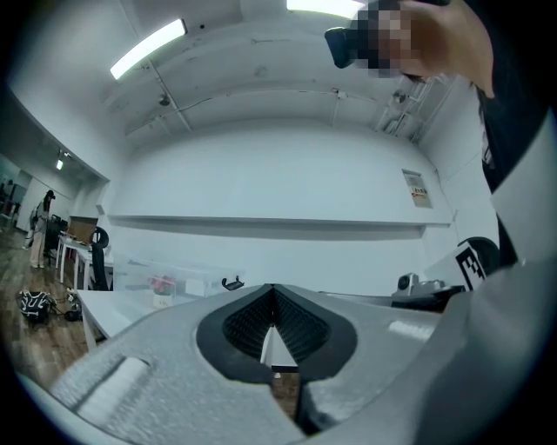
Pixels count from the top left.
[INFO] point (222, 185) depth from viewpoint (m): 1.34
[INFO] point (220, 189) distance to camera (m): 1.33
[INFO] point (360, 140) depth from viewpoint (m): 1.48
[INFO] point (266, 117) → point (329, 257) length (m): 2.11
[INFO] farther from lens, point (329, 257) or point (266, 117): point (266, 117)
[INFO] sensor-to-point (368, 120) distance (m): 1.52
[INFO] point-to-point distance point (220, 189)–point (397, 211) (m): 1.91
